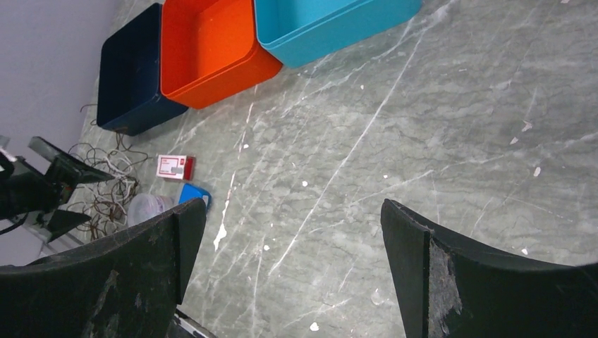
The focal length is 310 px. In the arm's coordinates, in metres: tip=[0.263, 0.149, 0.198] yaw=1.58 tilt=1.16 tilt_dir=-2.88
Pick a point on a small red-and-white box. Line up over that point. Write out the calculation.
Small red-and-white box: at (175, 165)
Spot straight below the gripper: (394, 222)
Error right in the image ≈ -0.329 m
Error up in the image ≈ 0.096 m
Image right, in the arm's axes = (cos(yaw), sin(yaw)) = (cos(1.58), sin(1.58)) = (-0.009, 1.000)
Image up, in the arm's axes = (-sin(yaw), cos(yaw)) = (-1.000, -0.009)
Move = error right × image right + error up × image up = -0.329 × (-0.009, 1.000) + 0.096 × (-1.000, -0.009) = (-0.093, -0.330) m
New position = tip + move = (0.263, 0.149) + (-0.093, -0.330) = (0.170, -0.181) m
Distance to move = √((-0.093)² + (-0.330)²) = 0.343 m
Lined up before the move (within 0.02 m)? 0.343 ≥ 0.02, so no
